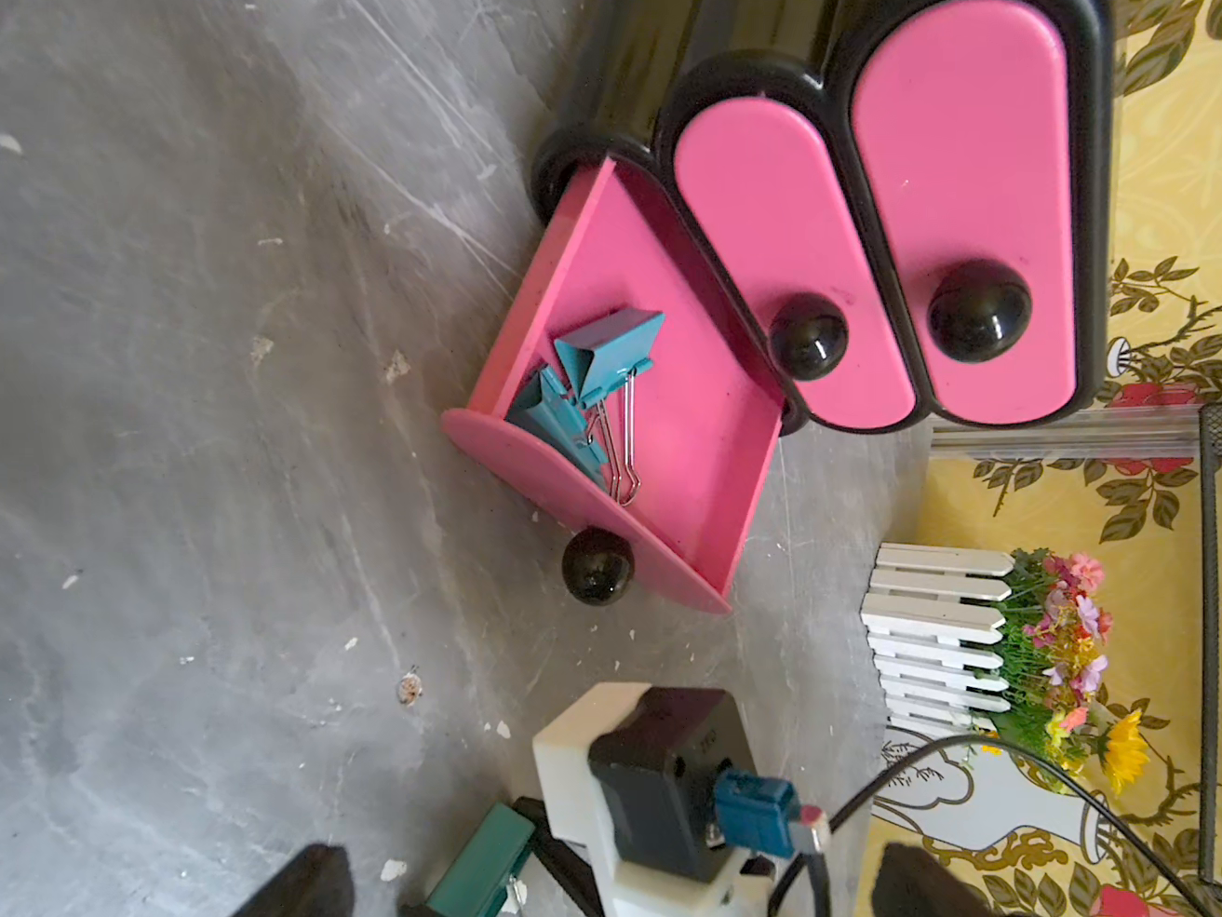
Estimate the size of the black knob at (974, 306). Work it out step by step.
True size ≈ 3.0 cm
Opposite edges: (946, 278), (1012, 344)
Size in pixels = √((1012 − 946)² + (344 − 278)²) = 93 px
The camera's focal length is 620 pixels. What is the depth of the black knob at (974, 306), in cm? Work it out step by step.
Depth = focal length × true size ÷ size in pixels = 620 × 3.0 ÷ 93 = 20.0 cm
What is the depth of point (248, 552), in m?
0.177
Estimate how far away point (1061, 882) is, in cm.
62.8
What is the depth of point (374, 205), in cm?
20.2
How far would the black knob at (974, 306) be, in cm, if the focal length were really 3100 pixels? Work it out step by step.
Depth = focal length × true size ÷ size in pixels = 3100 × 3.0 ÷ 93 = 100.0 cm
